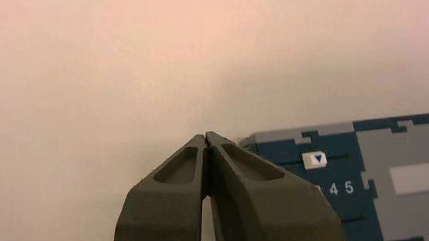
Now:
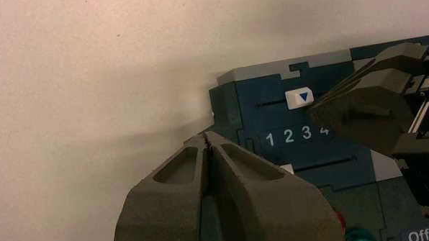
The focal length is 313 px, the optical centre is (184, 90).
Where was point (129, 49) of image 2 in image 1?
[163, 115]
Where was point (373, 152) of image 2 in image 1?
[378, 213]
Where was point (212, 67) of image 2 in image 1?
[234, 134]
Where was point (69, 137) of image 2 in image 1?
[103, 189]
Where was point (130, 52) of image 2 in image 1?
[163, 117]
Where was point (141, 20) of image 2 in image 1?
[174, 91]
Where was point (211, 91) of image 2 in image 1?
hidden
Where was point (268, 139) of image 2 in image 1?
hidden
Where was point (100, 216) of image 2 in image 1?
out of view
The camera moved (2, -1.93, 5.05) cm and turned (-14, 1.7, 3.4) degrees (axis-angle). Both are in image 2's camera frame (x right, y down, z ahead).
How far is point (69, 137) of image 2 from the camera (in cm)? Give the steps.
In image 1: (103, 189)
Lens distortion: small
Without the rotation = (103, 189) rotated by (14, -1.7, -3.4) degrees = (101, 115)
Disparity in x = 101 - 69 = 32 px
Pixels from centre = 101 - 184 = -83 px
Depth = (focal length · move right - pixels from centre · move ahead) / disparity = (313 · 2 - (-83) · 5.05) / 32 = (626 - (-419.15)) / 32 = 1045.15 / 32 = 32.7 cm
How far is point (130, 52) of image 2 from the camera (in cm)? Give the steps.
In image 1: (163, 117)
Lens distortion: small
Without the rotation = (163, 117) rotated by (14, -1.7, -3.4) degrees = (153, 42)
Disparity in x = 153 - 130 = 23 px
Pixels from centre = 153 - 184 = -31 px
Depth = (focal length · move right - pixels from centre · move ahead) / disparity = (313 · 2 - (-31) · 5.05) / 23 = (626 - (-156.55)) / 23 = 782.55 / 23 = 34.0 cm
